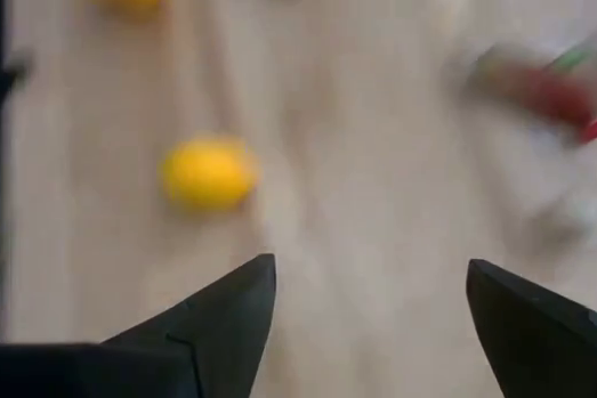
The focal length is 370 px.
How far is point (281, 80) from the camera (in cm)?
35.2
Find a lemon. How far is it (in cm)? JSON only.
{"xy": [210, 175], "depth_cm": 26.4}
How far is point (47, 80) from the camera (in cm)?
32.6
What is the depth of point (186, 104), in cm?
33.3
